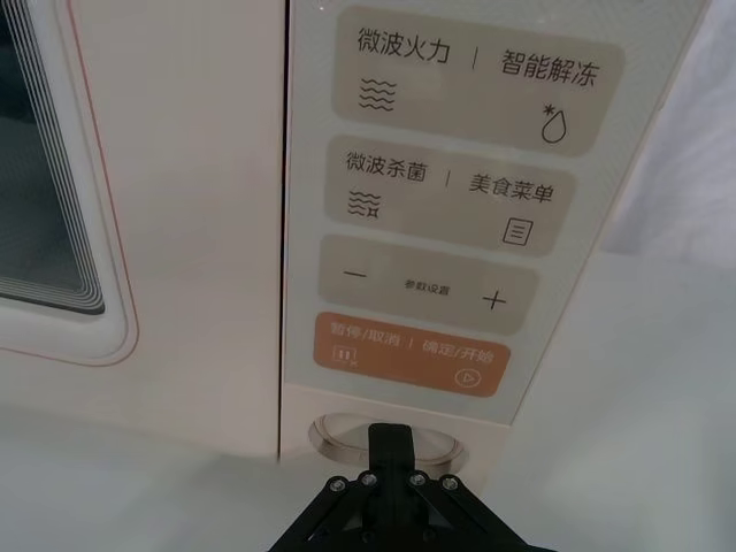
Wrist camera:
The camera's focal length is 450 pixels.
Of the point at (37, 79) and the point at (408, 427), which lies nearer to the camera? Tell me briefly. Answer: The point at (37, 79), by the look of it.
Work out how far the round silver button @ (334, 432) is from the point at (130, 326). Answer in a sentence. Answer: I get 0.080 meters.
Depth estimate for the round silver button @ (334, 432), please. Tell me briefly. Answer: Approximately 0.166 meters.
What's the depth to the point at (299, 447)? Tell me briefly. Answer: Estimated at 0.174 meters.
Estimate how far from the lens the point at (577, 171) is. Tell me briefly. Answer: Depth: 0.103 meters.
Let me know the depth of the point at (130, 326). Tell me briefly. Answer: Around 0.151 meters.
Estimate the real-world distance between the point at (577, 171) and the point at (369, 93). Answer in a sentence. Answer: It's about 0.050 meters.
